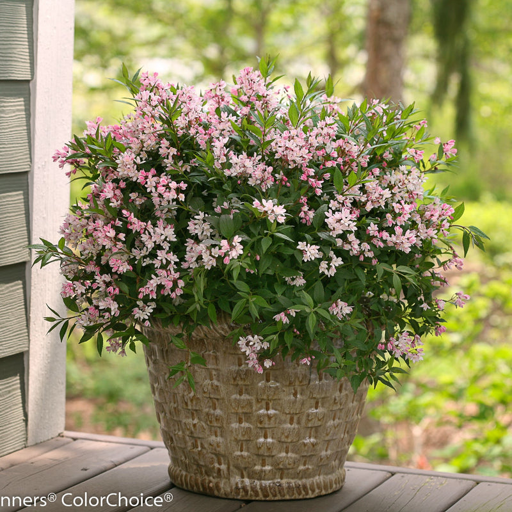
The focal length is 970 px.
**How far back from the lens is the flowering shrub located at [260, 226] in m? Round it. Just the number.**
1.4

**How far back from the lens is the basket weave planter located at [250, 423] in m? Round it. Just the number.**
1.5

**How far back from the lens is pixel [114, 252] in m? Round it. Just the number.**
1.4

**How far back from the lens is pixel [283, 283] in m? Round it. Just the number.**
1.4

